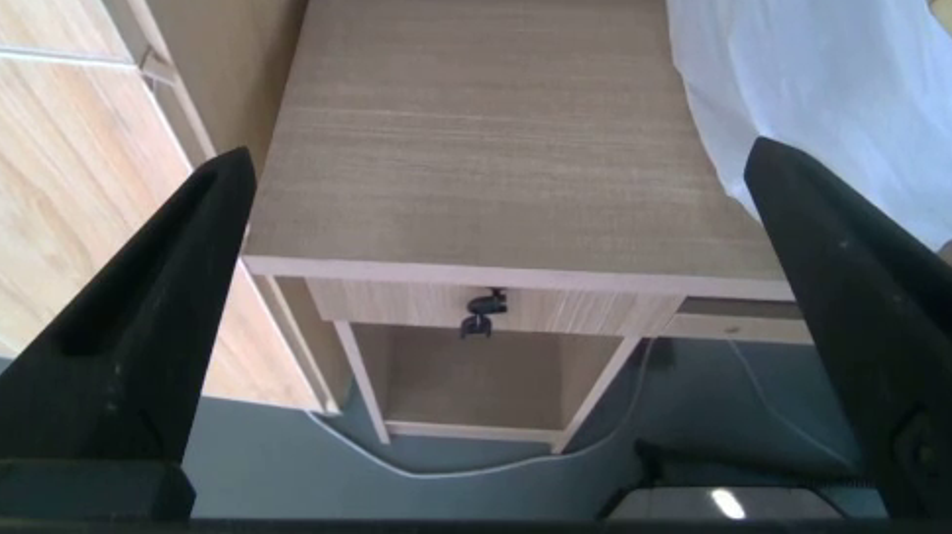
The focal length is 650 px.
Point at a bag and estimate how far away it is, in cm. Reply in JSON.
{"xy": [831, 44], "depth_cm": 37.3}
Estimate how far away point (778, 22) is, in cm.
39.8
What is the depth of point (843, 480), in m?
0.976
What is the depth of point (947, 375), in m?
0.077
